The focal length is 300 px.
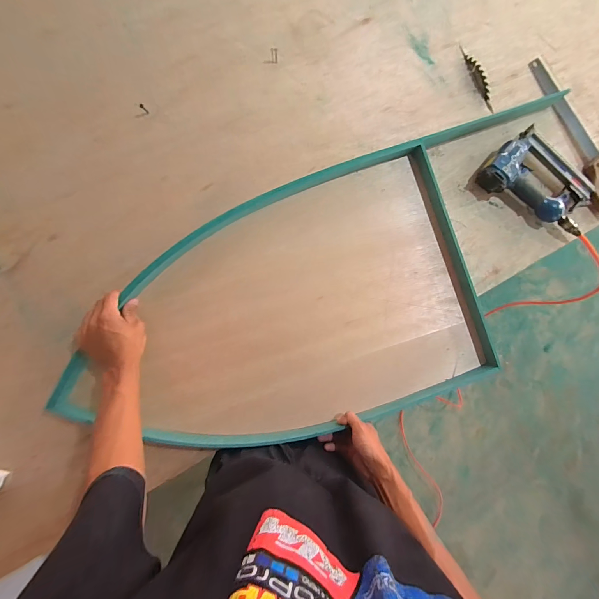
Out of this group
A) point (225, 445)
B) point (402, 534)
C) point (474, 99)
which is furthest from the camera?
point (474, 99)

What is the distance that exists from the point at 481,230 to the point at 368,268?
0.27 m

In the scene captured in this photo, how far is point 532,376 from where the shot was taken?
55.97 inches

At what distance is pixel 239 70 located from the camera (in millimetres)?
580

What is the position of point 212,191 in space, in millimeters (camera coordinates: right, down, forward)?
(-165, -209, 582)

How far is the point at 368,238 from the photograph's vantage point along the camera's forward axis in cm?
58.7

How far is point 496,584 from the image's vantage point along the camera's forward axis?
1349 mm

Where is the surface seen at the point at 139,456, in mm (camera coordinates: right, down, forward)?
(-224, 223, 444)

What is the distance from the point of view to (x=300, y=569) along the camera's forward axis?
0.23 m

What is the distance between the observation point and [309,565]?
0.24m

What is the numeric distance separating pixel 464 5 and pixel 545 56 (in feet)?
0.71

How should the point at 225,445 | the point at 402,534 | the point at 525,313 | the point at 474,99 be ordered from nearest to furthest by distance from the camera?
the point at 402,534, the point at 225,445, the point at 474,99, the point at 525,313

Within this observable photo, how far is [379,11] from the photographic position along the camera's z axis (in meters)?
0.60

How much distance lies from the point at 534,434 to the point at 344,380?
4.835 feet

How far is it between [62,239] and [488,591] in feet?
7.04

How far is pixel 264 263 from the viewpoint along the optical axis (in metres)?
0.58

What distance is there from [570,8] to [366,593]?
114.2 centimetres

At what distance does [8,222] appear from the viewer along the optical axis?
57.1 centimetres

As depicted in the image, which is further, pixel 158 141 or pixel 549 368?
pixel 549 368

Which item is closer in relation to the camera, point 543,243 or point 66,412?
point 66,412

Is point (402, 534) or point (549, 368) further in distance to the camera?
point (549, 368)

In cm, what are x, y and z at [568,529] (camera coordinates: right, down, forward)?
(134.3, 114.4, 139.8)

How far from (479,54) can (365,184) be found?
1.330ft
